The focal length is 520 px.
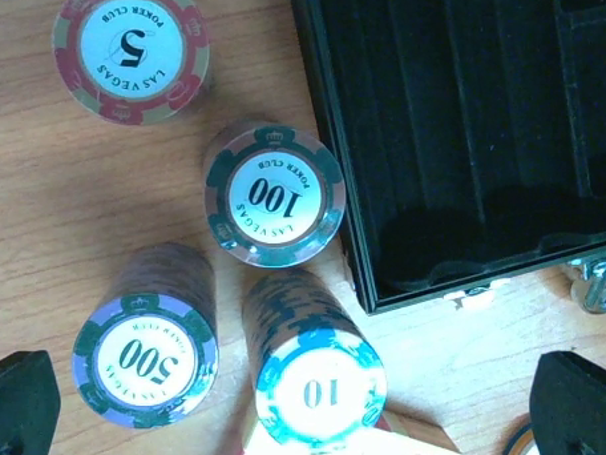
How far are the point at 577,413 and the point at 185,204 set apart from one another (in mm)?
159

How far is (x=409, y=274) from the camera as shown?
191 millimetres

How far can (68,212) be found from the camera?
0.201 metres

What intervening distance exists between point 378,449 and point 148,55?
0.177 meters

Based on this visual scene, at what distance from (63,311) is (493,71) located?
7.78 inches

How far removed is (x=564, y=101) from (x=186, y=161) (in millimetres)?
150

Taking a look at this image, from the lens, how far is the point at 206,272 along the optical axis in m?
0.196

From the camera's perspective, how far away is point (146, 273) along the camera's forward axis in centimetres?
16.2

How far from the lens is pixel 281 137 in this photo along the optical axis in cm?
14.2

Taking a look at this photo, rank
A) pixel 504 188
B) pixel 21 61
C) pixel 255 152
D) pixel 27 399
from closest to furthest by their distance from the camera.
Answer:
pixel 27 399 < pixel 255 152 < pixel 21 61 < pixel 504 188

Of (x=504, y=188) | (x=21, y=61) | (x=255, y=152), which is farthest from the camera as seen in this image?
(x=504, y=188)

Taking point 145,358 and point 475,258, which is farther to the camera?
point 475,258

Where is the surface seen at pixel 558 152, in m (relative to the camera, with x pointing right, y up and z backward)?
(0.102, 0.030, -0.208)

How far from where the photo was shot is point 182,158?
0.205 meters

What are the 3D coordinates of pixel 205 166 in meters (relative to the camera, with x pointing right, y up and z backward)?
(-0.035, 0.022, -0.187)

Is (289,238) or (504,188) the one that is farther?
(504,188)

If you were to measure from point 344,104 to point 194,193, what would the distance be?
0.069m

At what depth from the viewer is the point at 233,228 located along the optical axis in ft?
0.474

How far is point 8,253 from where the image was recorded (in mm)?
200

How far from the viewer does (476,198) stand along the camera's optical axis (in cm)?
20.7

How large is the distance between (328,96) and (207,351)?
0.090 m

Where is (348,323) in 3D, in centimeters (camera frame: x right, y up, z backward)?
(1.4, -3.0, -16.5)

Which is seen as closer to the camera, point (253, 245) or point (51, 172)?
point (253, 245)
